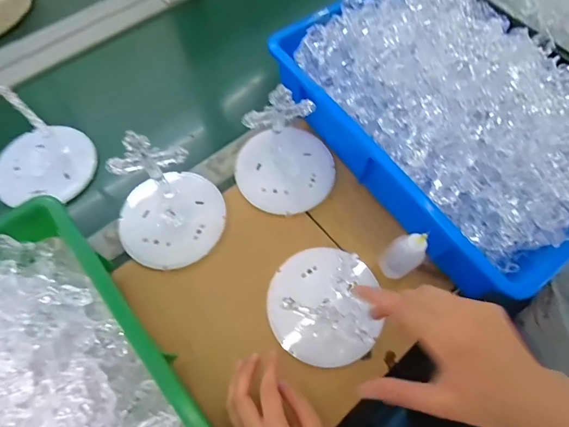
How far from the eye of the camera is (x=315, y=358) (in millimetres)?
397

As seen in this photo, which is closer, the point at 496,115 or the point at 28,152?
the point at 496,115

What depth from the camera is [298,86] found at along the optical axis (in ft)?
1.490

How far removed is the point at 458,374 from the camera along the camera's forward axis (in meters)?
0.253

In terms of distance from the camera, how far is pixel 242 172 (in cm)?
48.2

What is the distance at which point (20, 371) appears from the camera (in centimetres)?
28.8

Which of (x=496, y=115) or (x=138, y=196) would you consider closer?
(x=496, y=115)

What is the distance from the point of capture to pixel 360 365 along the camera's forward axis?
0.396 metres

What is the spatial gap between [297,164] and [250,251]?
0.437 feet

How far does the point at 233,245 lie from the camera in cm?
44.6

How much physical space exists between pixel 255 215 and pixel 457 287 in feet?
0.849

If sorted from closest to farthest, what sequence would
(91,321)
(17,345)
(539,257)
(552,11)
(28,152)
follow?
1. (17,345)
2. (91,321)
3. (539,257)
4. (552,11)
5. (28,152)

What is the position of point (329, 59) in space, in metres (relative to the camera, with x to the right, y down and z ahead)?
(0.057, -0.194, 0.460)

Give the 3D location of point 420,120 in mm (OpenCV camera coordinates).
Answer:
(149, -102, 400)

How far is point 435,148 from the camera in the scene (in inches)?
15.53

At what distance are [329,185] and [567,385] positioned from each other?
1.016ft

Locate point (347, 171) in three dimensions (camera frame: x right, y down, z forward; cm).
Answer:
(8.4, -5.7, 48.7)

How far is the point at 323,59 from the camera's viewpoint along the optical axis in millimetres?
458

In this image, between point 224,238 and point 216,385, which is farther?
point 224,238

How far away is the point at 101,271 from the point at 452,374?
0.310m

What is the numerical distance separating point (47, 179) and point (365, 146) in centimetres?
40.9

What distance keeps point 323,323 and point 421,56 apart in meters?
0.321

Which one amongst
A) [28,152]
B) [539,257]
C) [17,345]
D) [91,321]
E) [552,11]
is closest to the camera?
[17,345]
